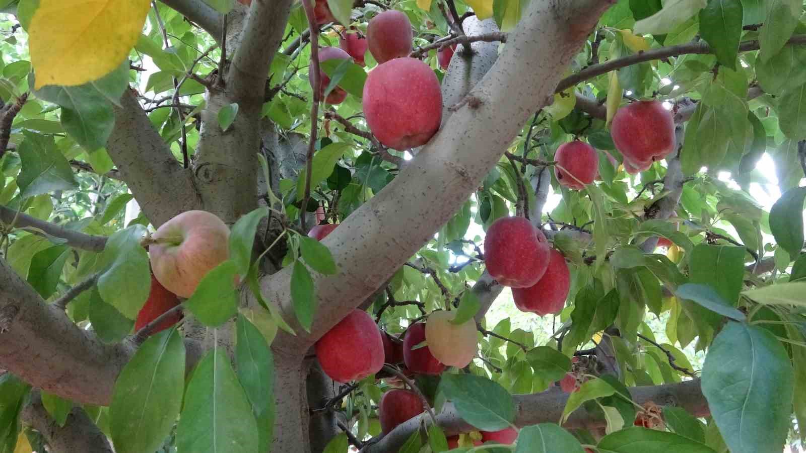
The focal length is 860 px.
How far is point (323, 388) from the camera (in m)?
1.07
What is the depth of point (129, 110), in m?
0.85
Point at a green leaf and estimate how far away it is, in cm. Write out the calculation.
Pixel: (649, 442)
Edge pixels: (600, 440), (713, 450)
Span in the image = √((713 - 600)² + (450 - 440)²) = 113 px
Actual span ≈ 8.1 cm
Depth = focal length · actual span / span in the image = 860 · 8.1 / 113 = 61.6 cm
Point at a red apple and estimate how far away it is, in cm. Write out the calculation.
Pixel: (402, 103)
Edge pixels: (399, 58), (406, 148)
Span in the image = √((406 - 399)² + (148 - 58)²) = 90 px
Actual span ≈ 8.3 cm
Depth = focal length · actual span / span in the image = 860 · 8.3 / 90 = 79.3 cm
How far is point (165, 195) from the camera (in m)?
0.89
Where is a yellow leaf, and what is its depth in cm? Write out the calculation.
Pixel: (613, 96)
Edge pixels: (609, 123), (615, 71)
Span in the image = √((615 - 609)² + (123 - 71)²) = 52 px
Actual span ≈ 5.7 cm
Depth = focal length · actual span / span in the image = 860 · 5.7 / 52 = 94.3 cm
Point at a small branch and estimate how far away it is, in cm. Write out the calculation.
Pixel: (459, 41)
Edge pixels: (411, 52), (506, 34)
Span in the image = √((506 - 411)² + (52 - 34)²) = 97 px
Actual span ≈ 9.2 cm
Depth = focal length · actual span / span in the image = 860 · 9.2 / 97 = 81.6 cm
